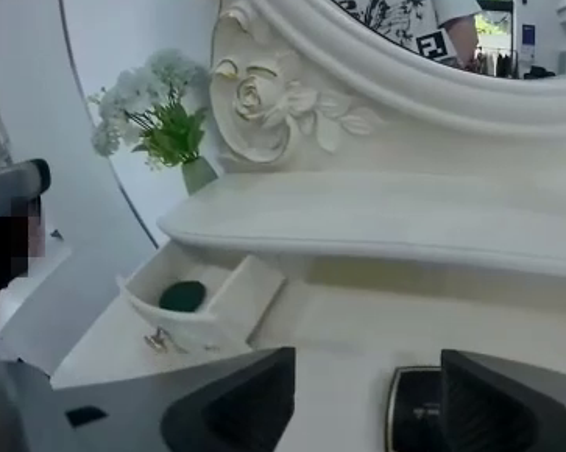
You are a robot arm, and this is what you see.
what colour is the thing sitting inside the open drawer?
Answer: dark green
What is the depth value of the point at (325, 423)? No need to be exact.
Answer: 14 centimeters.
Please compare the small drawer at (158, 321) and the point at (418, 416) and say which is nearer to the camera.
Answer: The point at (418, 416).
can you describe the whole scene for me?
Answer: it's a cream-white vanity with a carved floral frame around a mirror, and a small open drawer on the left holding a dark green item. a green vase of white flowers stands at the back left, and a black item with a light gold edge lies on the tabletop. the dark jaws of a gripper reach in from the bottom, and the mirror reflects part of a person in a patterned top.
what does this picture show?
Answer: a gripper's view of an ornate white vanity with a mirror, a small open drawer and a vase of white flowers.
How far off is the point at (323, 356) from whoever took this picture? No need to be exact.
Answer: 18 centimeters.
